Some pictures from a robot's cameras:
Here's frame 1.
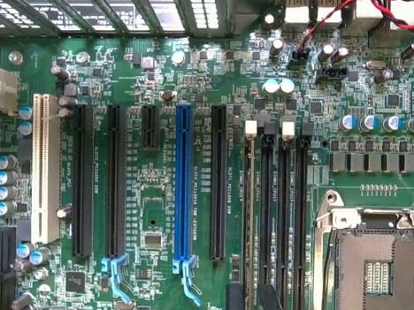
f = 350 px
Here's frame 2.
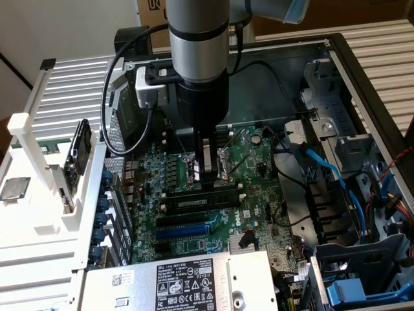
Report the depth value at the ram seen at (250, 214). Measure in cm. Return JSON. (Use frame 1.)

{"estimate_cm": 20.1}

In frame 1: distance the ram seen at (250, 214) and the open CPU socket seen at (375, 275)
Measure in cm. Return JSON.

{"estimate_cm": 8.4}

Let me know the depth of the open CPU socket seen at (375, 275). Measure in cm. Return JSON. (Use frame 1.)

{"estimate_cm": 20.0}

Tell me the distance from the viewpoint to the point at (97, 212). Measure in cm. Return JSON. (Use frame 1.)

{"estimate_cm": 21.4}

